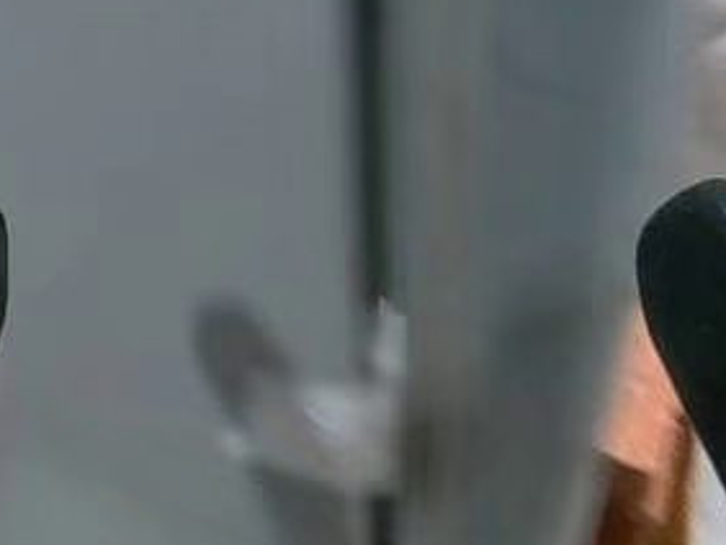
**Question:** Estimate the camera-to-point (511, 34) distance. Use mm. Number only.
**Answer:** 120

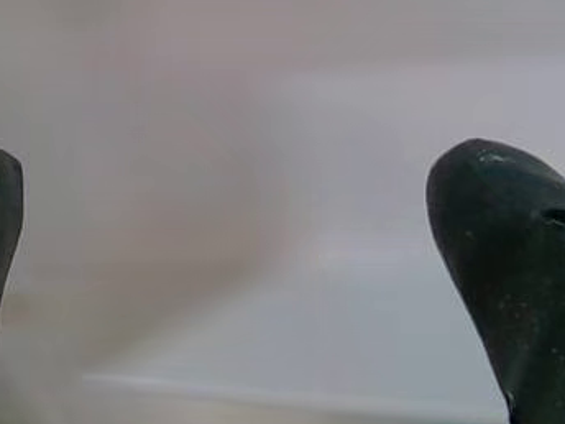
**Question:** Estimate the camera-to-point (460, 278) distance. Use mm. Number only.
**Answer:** 99

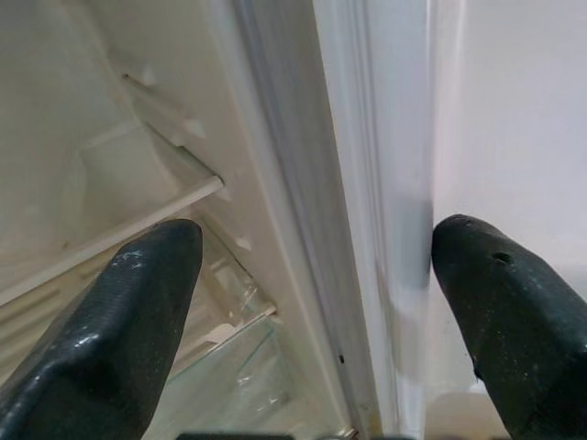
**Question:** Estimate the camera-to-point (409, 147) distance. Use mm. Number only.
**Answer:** 87

